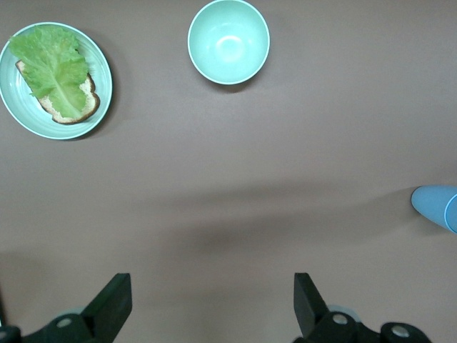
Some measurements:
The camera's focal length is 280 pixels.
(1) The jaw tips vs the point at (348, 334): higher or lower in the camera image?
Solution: The jaw tips are higher in the camera image.
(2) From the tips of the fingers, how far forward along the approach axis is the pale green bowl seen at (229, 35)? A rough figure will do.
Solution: I'd say 0.35 meters.
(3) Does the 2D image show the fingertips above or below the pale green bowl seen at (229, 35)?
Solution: The fingertips appear below the pale green bowl seen at (229, 35) in the 2D image.
